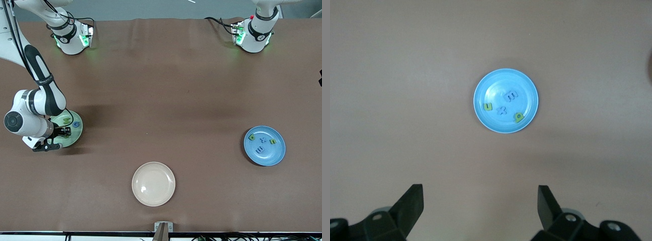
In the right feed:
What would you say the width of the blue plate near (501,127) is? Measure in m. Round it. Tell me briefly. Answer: 0.20 metres wide.
